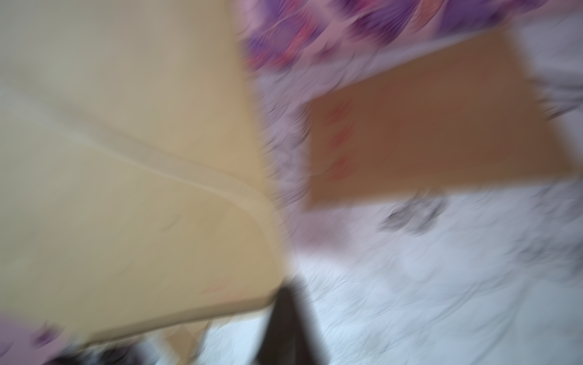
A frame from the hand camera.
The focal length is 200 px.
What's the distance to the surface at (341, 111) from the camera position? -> 0.415 m
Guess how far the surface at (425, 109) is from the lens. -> 0.336 m
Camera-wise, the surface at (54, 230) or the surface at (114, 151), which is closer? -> the surface at (114, 151)
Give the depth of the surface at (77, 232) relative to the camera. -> 0.129 m
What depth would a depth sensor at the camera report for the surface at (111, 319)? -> 0.194 m
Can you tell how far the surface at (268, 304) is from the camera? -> 0.180 m
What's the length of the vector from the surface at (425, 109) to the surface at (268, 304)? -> 0.358 m
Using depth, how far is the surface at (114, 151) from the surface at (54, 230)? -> 0.079 m
